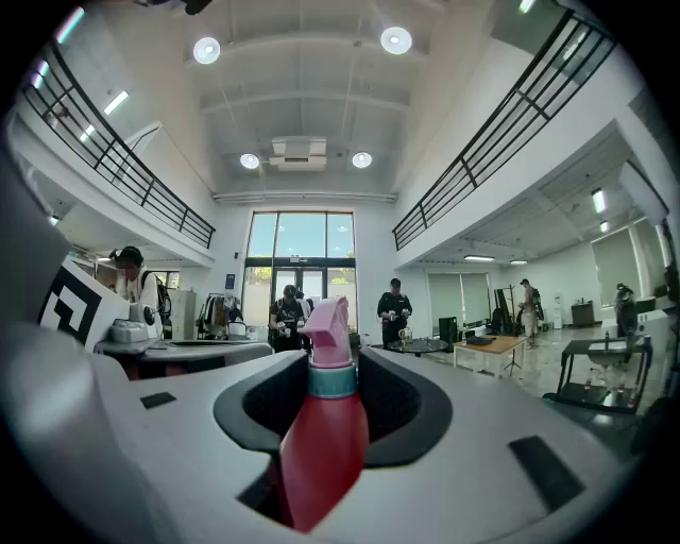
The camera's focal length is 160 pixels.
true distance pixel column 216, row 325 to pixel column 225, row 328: 10 inches
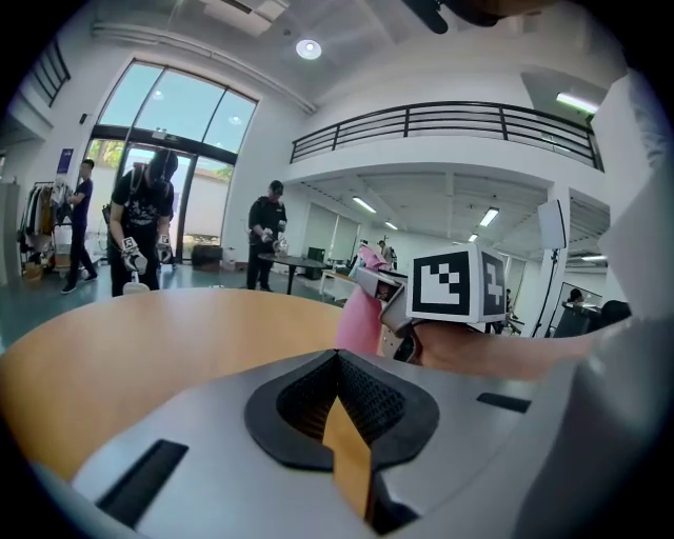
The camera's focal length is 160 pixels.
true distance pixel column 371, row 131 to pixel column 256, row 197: 91 inches
